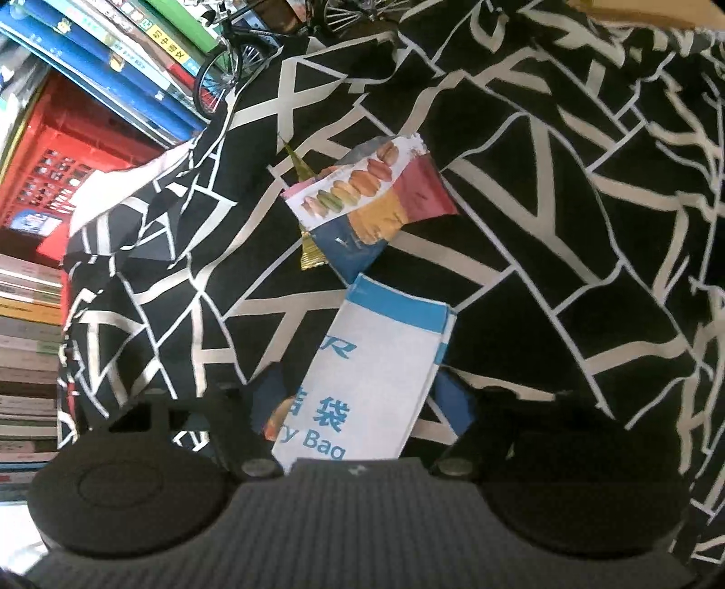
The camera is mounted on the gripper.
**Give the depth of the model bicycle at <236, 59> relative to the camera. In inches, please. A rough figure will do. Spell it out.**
Seven inches.

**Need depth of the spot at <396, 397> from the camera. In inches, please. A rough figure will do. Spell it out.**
Six inches.

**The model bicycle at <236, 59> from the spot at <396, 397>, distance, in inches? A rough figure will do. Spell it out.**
Nine inches.

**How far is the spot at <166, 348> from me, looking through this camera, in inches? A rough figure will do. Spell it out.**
Nine inches.

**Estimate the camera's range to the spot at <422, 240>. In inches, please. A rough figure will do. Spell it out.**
Seven inches.

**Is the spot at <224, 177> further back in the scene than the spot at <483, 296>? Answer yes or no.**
Yes.

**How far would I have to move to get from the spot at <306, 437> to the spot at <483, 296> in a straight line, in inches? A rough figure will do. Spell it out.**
Four inches.

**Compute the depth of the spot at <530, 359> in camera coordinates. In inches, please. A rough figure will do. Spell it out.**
Six inches.

